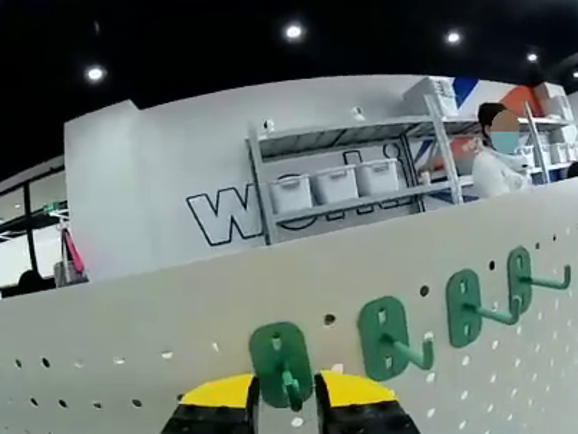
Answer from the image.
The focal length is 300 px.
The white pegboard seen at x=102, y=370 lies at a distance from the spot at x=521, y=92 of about 5.22 m.
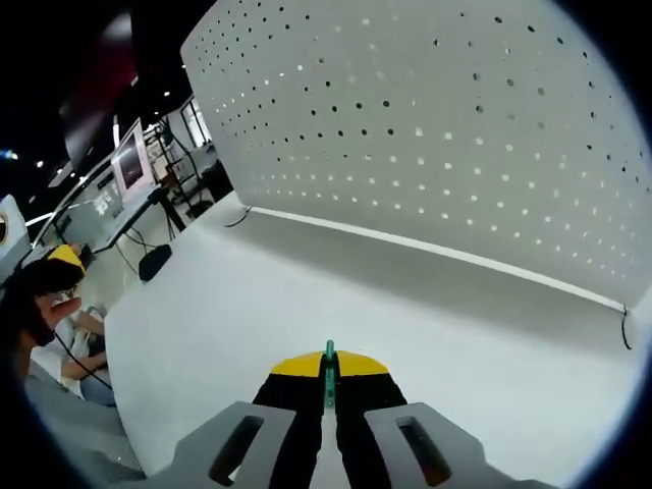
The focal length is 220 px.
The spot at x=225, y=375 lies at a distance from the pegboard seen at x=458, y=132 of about 0.29 m.
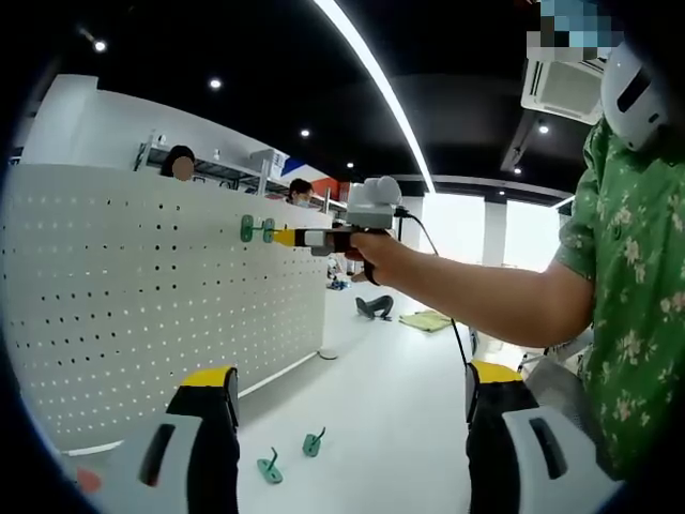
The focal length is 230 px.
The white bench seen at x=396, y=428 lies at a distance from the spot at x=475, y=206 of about 5.72 m.
